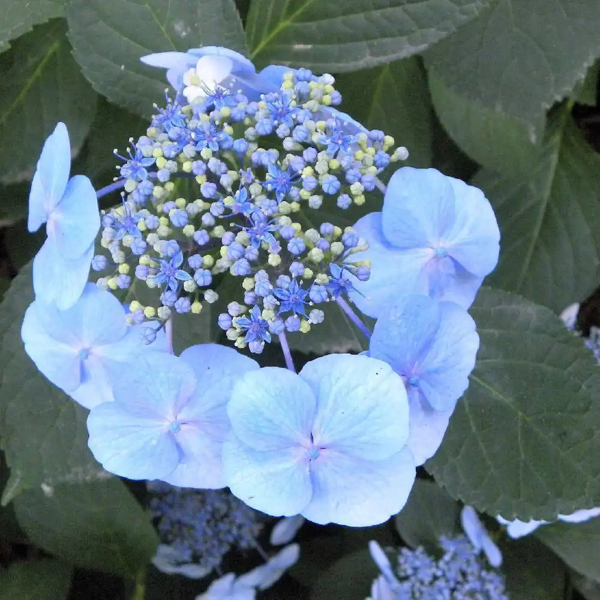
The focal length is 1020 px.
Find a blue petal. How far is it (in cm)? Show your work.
Pixel: (359, 489)
Opposite edges: (300, 512), (413, 477)
Span in pixels = √((413 − 300)² + (512 − 477)²) = 118 px
Physical span ≈ 2.4 cm
Distance = focal length × physical span ÷ span in pixels = 1020 × 2.4 ÷ 118 = 20.7 cm
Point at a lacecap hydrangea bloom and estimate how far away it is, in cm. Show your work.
Pixel: (279, 286)
Opposite edges: (237, 55), (317, 521)
Span in pixels = √((317 − 237)² + (521 − 55)²) = 473 px
Physical span ≈ 10.1 cm
Distance = focal length × physical span ÷ span in pixels = 1020 × 10.1 ÷ 473 = 21.8 cm
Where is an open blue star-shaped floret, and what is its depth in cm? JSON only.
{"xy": [254, 329], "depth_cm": 21.2}
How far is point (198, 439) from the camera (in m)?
0.218
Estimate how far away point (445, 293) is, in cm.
23.4
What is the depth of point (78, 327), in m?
0.226
